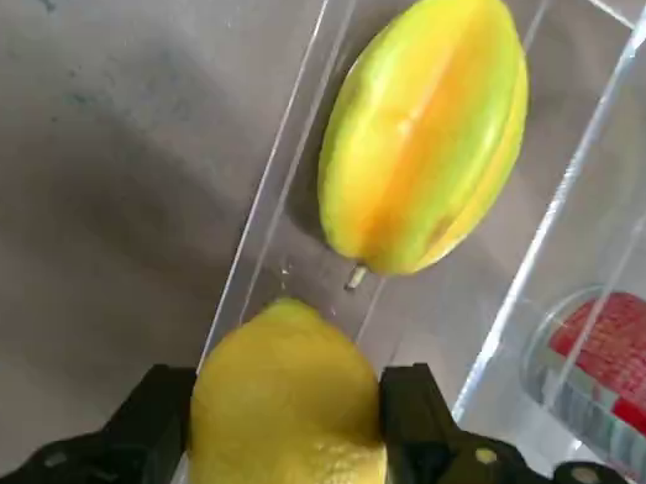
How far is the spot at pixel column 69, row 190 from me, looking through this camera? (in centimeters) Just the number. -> 17.4
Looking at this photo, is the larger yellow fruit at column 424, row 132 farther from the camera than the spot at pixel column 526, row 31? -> No
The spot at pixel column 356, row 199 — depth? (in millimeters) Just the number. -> 161
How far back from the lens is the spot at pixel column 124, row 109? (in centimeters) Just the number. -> 17.1
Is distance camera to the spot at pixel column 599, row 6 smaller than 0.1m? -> No
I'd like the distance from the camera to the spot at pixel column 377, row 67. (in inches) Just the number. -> 5.9
